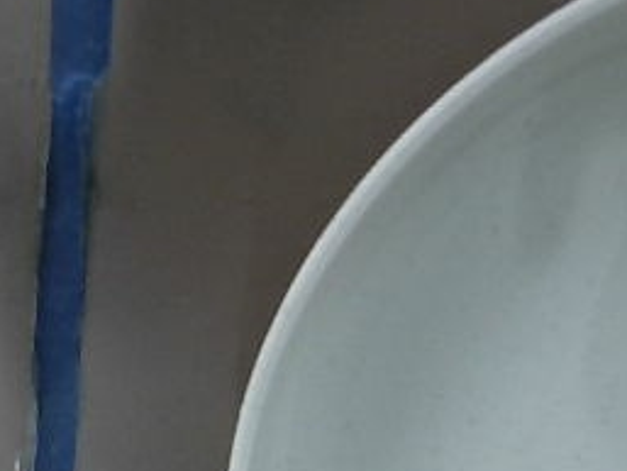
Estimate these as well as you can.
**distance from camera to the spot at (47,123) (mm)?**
I'd say 188 mm.

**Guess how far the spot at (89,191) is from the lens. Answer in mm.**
193 mm from the camera.

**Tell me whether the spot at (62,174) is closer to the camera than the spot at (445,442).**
Yes

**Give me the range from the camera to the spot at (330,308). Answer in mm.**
Roughly 210 mm.

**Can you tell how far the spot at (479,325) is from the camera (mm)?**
Its depth is about 218 mm.

